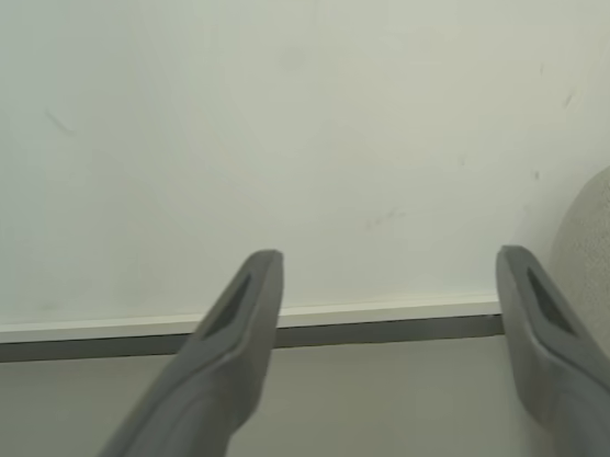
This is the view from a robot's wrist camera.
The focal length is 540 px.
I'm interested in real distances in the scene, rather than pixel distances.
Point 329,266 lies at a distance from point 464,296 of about 18.6cm.
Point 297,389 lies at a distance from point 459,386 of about 21.7cm.
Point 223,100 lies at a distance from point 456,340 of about 44.1cm.
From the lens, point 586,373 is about 7.5cm away.
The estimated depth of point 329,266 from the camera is 71.4cm.
